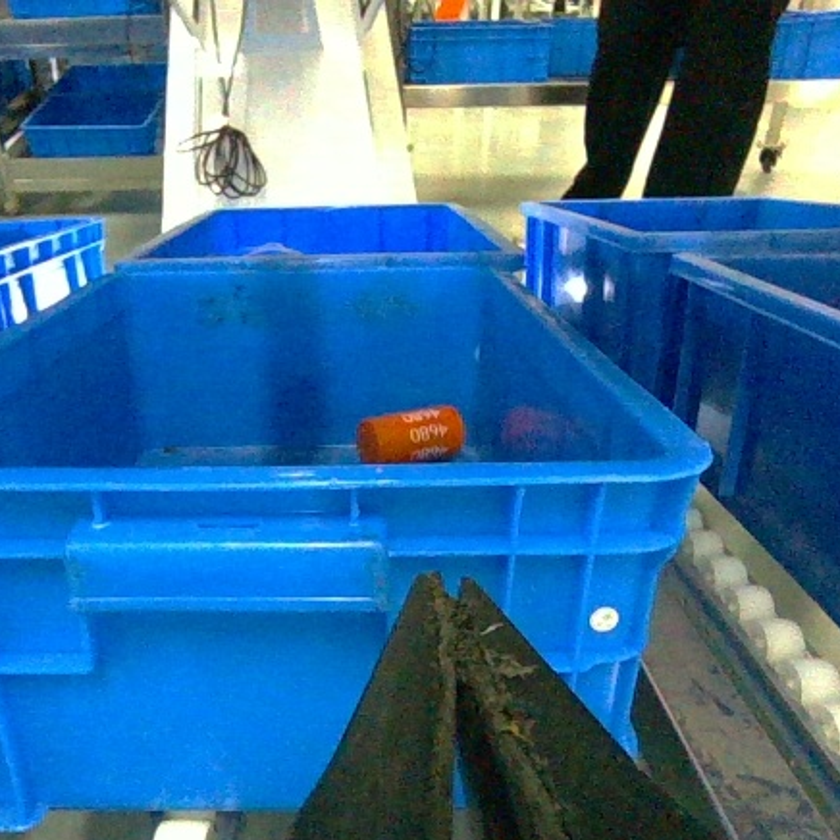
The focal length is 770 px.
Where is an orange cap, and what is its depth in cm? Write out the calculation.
Location: (430, 434)
Edge pixels: (357, 438), (464, 432)
Size in the image = sqrt((464 - 357)^2 + (438 - 432)^2) = 107 px
True size ≈ 8.7 cm
Depth = focal length * true size / size in the image = 770 * 8.7 / 107 = 62.6 cm
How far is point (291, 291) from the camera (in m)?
0.643
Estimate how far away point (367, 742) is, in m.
0.070
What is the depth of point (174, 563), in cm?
24.4
